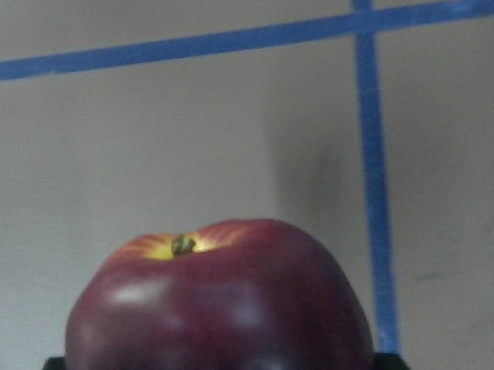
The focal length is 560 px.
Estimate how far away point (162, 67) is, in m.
0.275
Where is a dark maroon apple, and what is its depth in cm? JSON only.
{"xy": [220, 349], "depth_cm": 12.9}
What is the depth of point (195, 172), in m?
0.272
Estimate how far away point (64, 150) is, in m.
0.282
